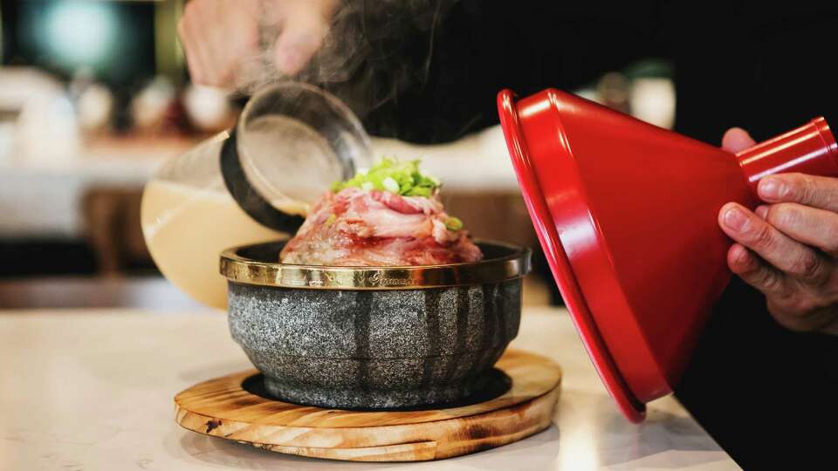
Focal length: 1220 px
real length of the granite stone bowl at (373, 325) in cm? 16.5 cm
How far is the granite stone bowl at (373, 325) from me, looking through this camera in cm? 69.1 cm
